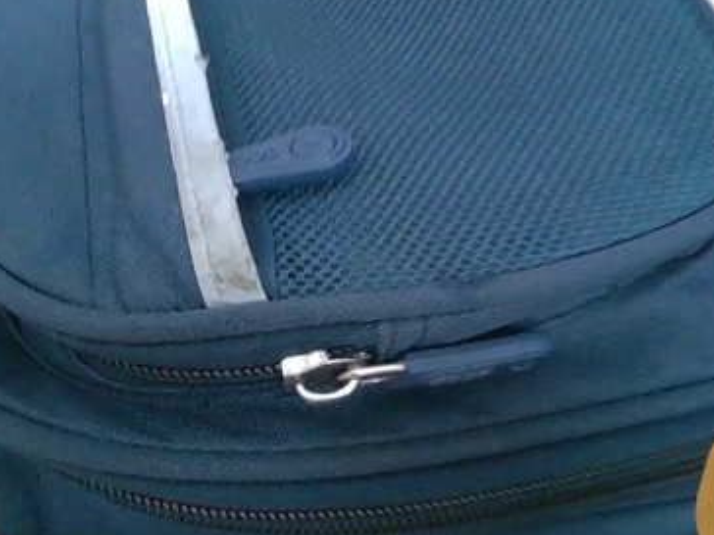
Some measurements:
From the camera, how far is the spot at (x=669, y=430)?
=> 14.1 centimeters
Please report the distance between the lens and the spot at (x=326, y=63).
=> 15.4 centimeters
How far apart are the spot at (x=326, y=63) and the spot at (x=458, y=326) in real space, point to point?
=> 6.2 centimeters
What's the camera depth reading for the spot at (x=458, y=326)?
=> 12.6 centimeters
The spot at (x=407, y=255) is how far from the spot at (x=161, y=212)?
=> 4.2 centimeters
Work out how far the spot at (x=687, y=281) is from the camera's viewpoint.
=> 14.3 centimeters
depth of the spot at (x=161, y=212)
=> 13.0 centimeters
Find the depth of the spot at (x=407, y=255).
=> 12.7 centimeters
